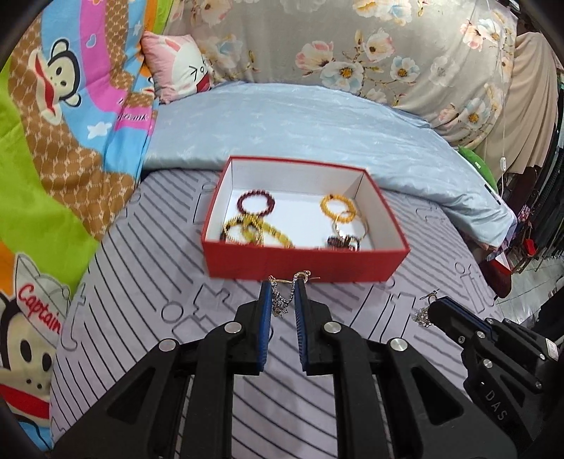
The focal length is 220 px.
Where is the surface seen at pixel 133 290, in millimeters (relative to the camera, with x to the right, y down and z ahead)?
(-179, 74, 209)

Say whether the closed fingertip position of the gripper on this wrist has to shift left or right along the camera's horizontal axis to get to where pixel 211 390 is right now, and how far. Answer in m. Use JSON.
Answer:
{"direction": "left", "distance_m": 0.020}

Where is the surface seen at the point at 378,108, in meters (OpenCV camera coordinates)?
(0.498, -0.623, 0.915)

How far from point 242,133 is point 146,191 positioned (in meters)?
0.250

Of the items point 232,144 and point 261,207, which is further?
point 232,144

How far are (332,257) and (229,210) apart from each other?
18.3 centimetres

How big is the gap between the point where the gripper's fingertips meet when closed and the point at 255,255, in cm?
8.5

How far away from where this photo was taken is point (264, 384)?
0.167 m

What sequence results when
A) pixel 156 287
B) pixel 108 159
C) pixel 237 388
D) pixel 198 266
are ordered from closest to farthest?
pixel 237 388
pixel 156 287
pixel 198 266
pixel 108 159

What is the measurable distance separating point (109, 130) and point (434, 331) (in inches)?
26.98

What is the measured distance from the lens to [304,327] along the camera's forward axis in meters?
0.083

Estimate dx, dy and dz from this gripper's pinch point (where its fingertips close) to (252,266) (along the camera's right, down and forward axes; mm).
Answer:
(-31, 4, 94)

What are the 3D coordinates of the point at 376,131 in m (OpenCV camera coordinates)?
(0.328, -0.342, 0.651)

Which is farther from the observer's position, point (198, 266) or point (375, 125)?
point (375, 125)

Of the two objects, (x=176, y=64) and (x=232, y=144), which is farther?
(x=176, y=64)

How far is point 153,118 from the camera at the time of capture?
0.484 m

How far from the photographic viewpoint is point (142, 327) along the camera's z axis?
0.182 meters

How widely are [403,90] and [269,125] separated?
3.005ft

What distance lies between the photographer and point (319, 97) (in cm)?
86.4

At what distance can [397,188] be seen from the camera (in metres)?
0.417

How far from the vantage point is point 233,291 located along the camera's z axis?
0.769 feet

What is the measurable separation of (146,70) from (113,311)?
2.885ft

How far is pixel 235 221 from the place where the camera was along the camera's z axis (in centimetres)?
30.4

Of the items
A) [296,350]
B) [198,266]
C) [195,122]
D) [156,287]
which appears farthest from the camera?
[195,122]

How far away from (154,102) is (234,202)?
0.617 meters

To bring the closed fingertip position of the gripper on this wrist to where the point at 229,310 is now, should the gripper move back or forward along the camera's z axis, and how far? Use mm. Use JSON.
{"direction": "forward", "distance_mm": 87}

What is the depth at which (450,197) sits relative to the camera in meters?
0.425
